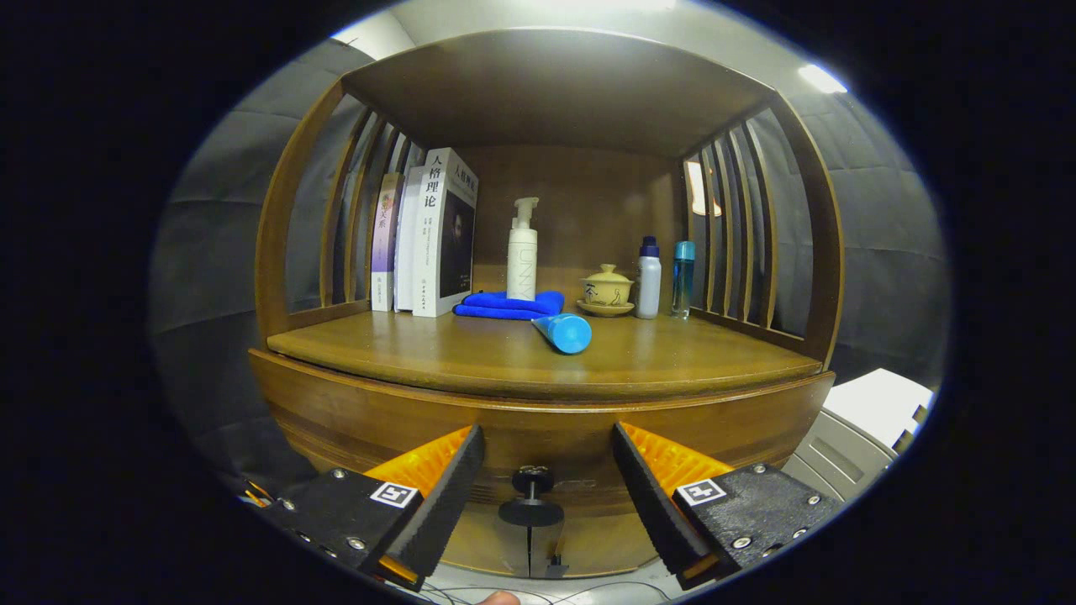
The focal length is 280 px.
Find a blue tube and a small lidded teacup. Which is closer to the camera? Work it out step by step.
Blue tube: at (564, 332), depth ~ 21.8 cm
Small lidded teacup: at (605, 291), depth ~ 38.3 cm
Compare the depths: 21.8 < 38.3
Closer to the camera: blue tube
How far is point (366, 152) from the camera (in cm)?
25.6
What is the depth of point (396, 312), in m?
0.349
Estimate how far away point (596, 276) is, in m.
0.396
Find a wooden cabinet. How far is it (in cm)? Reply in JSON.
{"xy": [538, 437], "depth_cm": 14.2}
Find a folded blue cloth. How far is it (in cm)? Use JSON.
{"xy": [508, 304], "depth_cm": 35.2}
